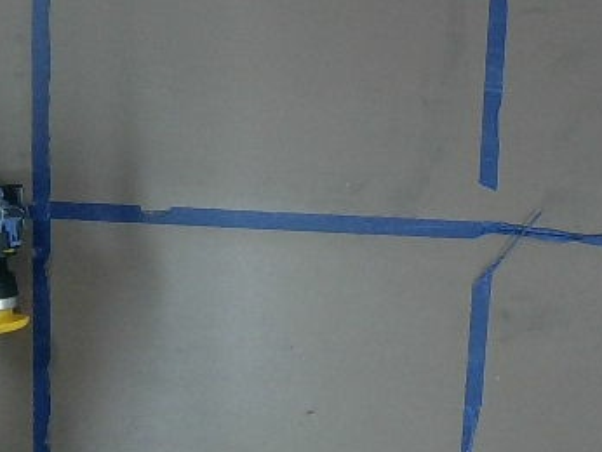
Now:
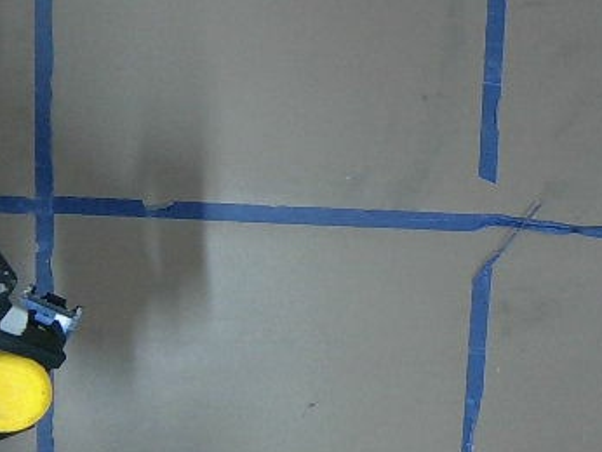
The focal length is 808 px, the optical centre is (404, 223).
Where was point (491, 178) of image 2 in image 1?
[492, 185]
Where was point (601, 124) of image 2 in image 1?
out of view
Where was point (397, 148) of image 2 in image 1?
[397, 155]
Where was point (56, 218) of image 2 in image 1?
[53, 223]
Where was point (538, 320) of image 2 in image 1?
[538, 328]
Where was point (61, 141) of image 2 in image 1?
[59, 146]
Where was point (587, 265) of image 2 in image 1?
[587, 272]
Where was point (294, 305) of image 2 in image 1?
[293, 311]
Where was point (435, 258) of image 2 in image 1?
[435, 265]
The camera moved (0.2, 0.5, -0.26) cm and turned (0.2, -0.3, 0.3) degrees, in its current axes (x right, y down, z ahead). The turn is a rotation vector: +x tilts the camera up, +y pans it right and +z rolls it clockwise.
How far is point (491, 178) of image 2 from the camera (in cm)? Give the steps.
Same point in image 1: (492, 185)
Lens distortion: small
Corrected for the turn = (492, 185) rotated by (-0.2, 0.3, -0.3) degrees = (496, 187)
Shift in y = 187 - 178 = 9 px, too small to triangulate
Estimated depth ≈ 44.4 cm
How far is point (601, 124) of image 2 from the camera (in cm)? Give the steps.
Same point in image 1: out of view, so can't triangulate
Estimated depth ≈ 44.1 cm
